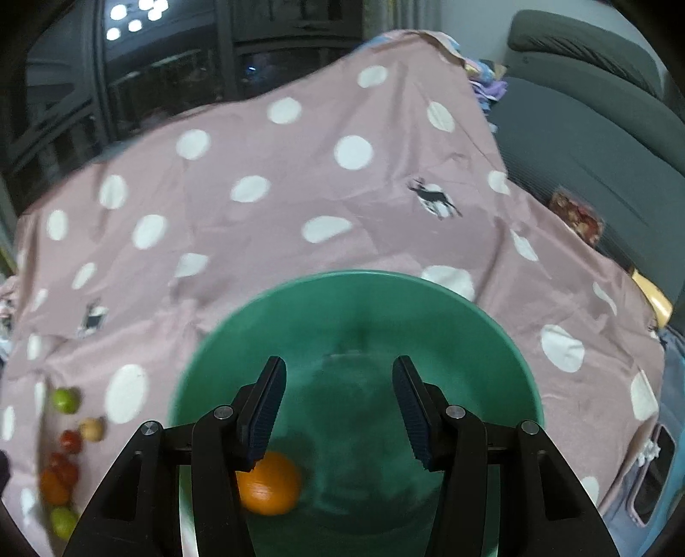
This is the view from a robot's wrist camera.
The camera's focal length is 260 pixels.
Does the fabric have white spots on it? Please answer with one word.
Yes

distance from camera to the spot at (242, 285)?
28.3 cm

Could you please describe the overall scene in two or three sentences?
A black two-fingered gripper is positioned over a large green bowl with a round orange item inside. The bowl rests on a pinkish cloth with white polka dots, and several small green, red and orange items lie on the left. Dark windows and a grey padded seat are visible in the background.

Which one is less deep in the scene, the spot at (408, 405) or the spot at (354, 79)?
The spot at (408, 405)

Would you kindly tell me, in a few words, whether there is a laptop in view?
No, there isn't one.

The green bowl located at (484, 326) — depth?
15.0 cm

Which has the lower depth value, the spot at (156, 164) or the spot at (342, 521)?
The spot at (342, 521)

